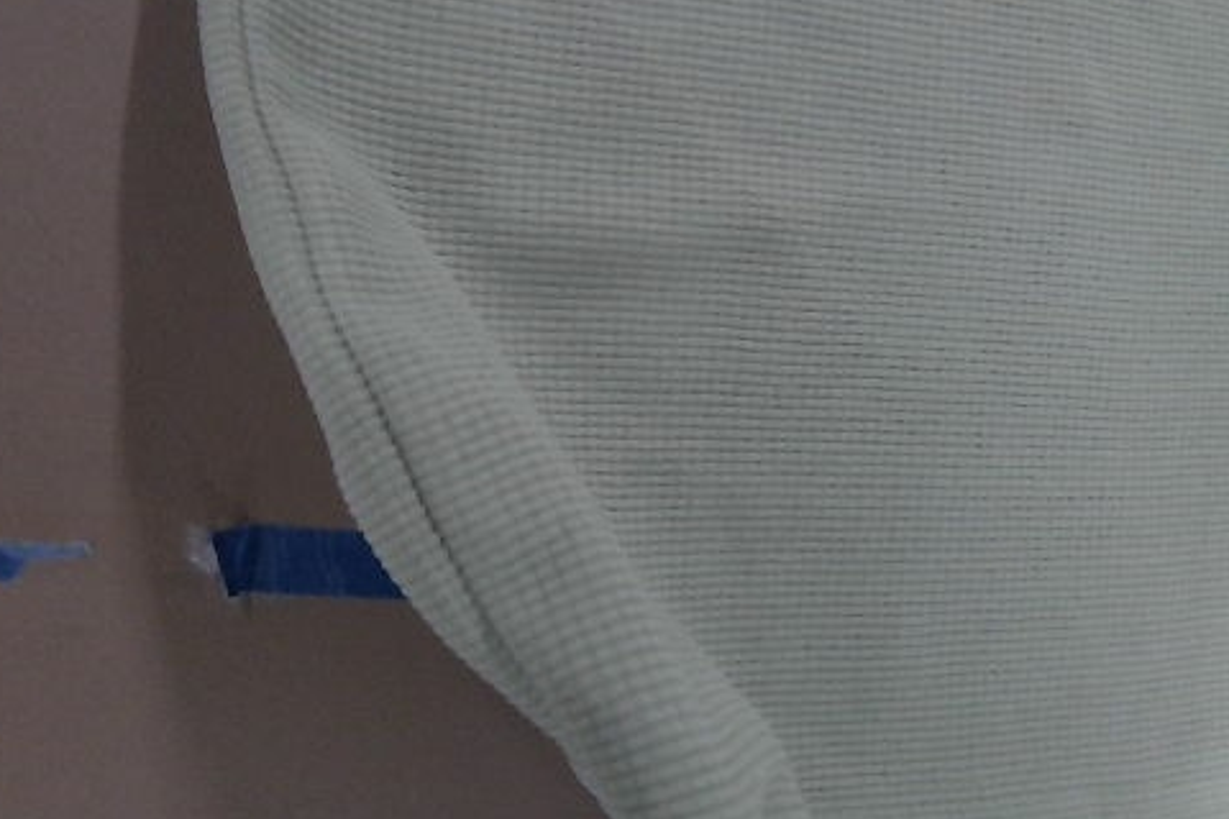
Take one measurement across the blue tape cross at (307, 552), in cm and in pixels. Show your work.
Real size ≈ 1.0 cm
Edges: (306, 594), (308, 527)
Size in pixels = √((308 − 306)² + (594 − 527)²) = 67 px
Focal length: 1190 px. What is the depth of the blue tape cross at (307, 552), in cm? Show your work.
Depth = focal length × real size ÷ size in pixels = 1190 × 1.0 ÷ 67 = 17.8 cm
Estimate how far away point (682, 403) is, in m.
0.201
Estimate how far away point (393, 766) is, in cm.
18.5
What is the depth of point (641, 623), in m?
0.148
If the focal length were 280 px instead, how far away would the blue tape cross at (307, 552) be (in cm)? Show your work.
Depth = focal length × real size ÷ size in pixels = 280 × 1.0 ÷ 67 = 4.2 cm
